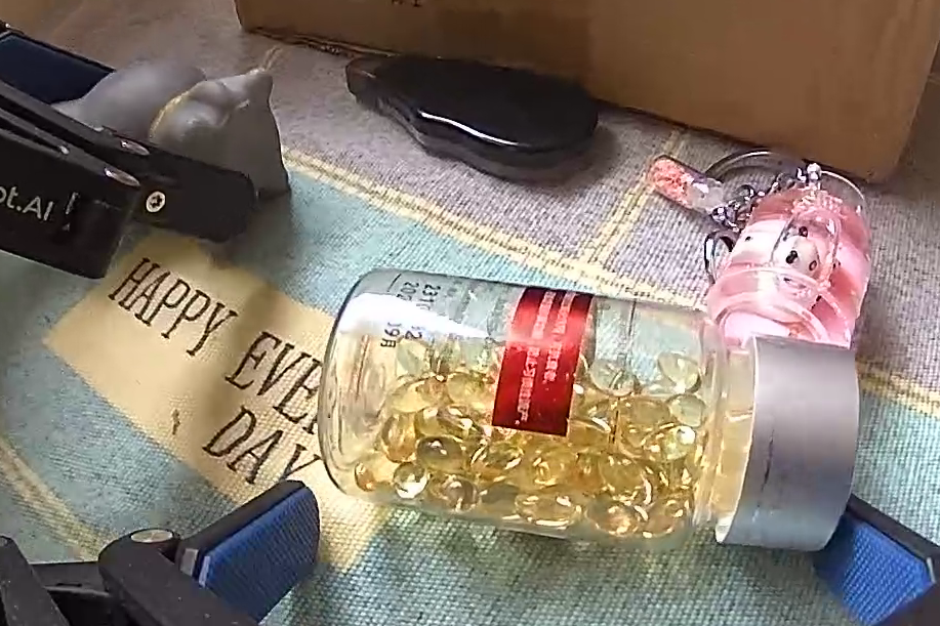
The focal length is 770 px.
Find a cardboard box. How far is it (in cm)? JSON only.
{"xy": [743, 17], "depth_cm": 19.3}
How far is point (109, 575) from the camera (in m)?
0.075
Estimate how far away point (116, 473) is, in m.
0.158
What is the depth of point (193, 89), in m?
0.190
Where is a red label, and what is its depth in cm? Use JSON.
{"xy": [549, 319], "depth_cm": 12.8}
